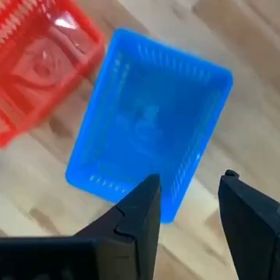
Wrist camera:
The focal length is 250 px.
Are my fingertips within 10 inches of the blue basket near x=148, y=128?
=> Yep.
